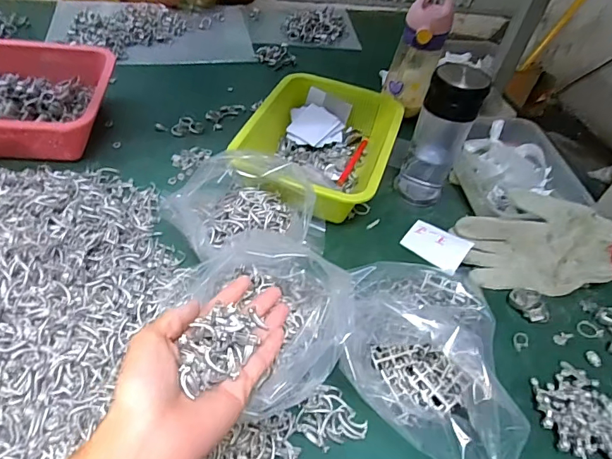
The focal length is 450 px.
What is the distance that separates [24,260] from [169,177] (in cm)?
23.4

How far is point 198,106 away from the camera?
73.3 centimetres

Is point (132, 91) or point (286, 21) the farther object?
point (286, 21)

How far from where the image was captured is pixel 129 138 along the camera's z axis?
2.169 feet

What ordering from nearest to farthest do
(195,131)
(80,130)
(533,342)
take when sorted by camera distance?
(533,342) → (80,130) → (195,131)

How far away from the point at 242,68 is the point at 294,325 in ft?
1.921

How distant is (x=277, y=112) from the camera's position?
68.4cm

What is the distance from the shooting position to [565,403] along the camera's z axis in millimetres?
445

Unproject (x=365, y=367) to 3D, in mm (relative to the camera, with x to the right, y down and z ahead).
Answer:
(57, 135, 446)

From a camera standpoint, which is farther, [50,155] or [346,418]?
[50,155]

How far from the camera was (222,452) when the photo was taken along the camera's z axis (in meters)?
0.370

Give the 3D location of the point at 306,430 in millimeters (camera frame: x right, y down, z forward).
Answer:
(0, 179, 401)

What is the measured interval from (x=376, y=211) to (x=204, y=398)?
16.28 inches

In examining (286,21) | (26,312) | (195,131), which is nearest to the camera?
(26,312)

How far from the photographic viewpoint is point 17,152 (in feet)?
1.871

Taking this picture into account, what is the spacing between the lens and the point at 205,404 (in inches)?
10.04

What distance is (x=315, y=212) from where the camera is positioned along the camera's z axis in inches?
22.85

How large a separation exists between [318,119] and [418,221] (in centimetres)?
23.1

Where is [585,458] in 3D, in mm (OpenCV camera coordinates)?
(247, 204, 423)

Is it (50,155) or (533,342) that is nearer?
(533,342)

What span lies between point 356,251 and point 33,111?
48.2 centimetres

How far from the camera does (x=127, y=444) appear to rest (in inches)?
8.72

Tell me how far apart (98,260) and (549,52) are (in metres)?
2.613
